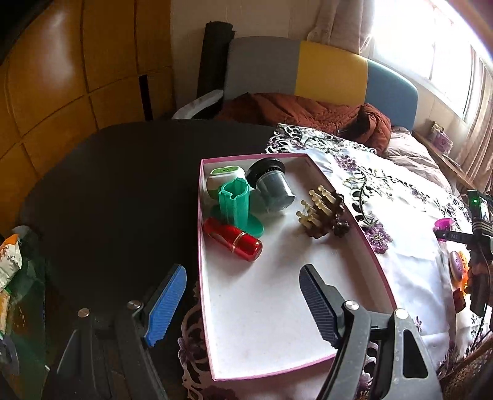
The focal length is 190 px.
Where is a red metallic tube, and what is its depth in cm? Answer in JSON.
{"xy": [233, 238], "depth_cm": 20.1}
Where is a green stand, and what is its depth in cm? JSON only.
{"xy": [236, 206], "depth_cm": 20.5}
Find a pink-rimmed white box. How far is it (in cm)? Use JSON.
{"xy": [372, 257], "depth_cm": 18.1}
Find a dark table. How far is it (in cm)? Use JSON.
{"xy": [108, 185], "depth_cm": 30.3}
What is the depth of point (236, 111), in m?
0.765
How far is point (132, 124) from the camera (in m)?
0.530
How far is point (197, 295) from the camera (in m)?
0.181
